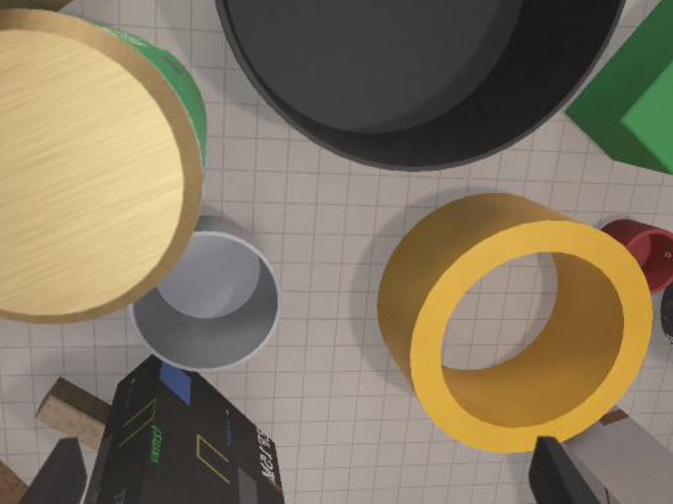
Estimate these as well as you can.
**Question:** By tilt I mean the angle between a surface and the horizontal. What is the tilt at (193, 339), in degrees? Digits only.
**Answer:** 83

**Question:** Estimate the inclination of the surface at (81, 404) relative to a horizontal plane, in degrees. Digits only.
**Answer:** 89

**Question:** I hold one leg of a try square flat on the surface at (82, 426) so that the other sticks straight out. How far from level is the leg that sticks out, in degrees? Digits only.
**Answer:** 90

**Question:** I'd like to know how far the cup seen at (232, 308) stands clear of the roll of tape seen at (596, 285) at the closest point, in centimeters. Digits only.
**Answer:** 5.1

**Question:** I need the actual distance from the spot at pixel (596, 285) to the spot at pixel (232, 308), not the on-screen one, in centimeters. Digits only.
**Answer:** 15.3

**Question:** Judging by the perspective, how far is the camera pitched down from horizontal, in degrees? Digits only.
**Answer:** 69

